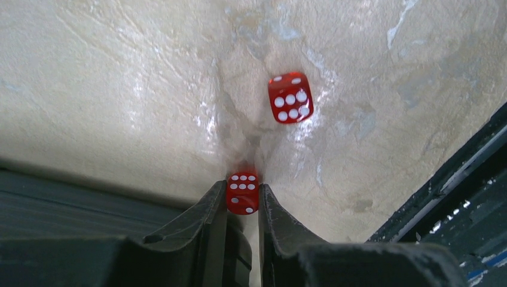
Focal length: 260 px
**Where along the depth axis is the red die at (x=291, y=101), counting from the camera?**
around 10.7 cm

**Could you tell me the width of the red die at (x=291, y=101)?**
around 1.7 cm

